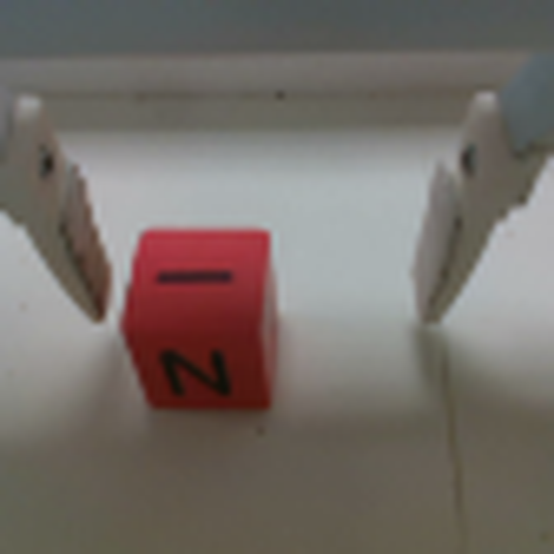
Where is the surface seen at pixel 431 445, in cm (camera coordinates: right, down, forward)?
(3.9, 4.4, 18.1)

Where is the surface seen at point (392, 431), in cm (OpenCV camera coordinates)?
(2.9, 4.1, 18.4)

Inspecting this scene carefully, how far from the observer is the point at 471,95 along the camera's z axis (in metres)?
0.266

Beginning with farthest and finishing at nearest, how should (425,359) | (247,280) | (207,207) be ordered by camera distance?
(207,207), (425,359), (247,280)

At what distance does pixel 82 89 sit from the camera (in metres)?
0.281

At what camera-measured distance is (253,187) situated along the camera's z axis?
0.241m

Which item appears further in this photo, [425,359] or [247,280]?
[425,359]

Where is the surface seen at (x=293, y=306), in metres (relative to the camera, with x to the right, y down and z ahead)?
(0.003, 0.009, 0.211)

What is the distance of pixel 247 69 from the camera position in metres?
0.267

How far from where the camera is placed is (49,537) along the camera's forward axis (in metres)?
0.171

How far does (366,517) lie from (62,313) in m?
0.109

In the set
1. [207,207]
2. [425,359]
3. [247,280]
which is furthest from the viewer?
[207,207]

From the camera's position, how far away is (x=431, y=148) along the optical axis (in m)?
0.250

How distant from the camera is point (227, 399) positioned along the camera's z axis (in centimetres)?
18.6

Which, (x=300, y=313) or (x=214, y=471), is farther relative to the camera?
(x=300, y=313)

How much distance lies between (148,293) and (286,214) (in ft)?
0.264

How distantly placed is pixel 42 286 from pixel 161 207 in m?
0.047

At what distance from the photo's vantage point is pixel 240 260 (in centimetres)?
16.9

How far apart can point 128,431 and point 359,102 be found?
0.153 metres

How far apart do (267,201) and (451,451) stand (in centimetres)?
10.4

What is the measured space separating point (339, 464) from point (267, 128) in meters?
0.134

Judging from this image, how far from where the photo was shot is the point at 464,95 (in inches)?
10.47

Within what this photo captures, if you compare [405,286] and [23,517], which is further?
[405,286]
